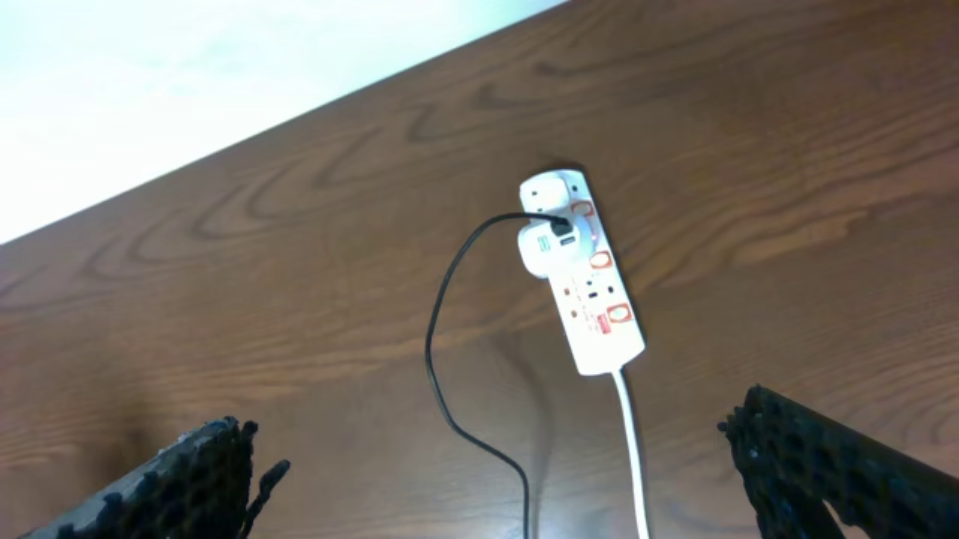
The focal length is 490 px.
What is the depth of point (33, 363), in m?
0.696
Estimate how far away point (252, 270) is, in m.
0.618
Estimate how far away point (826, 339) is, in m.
0.424
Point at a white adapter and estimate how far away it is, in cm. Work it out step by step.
Location: (567, 253)
Endpoints: (538, 176), (611, 372)
Size in the image = √((611 − 538)² + (372 − 176)²) = 209 px
Physical size ≈ 20.7 cm
Depth = focal length × physical size ÷ size in the image = 490 × 20.7 ÷ 209 = 48.5 cm
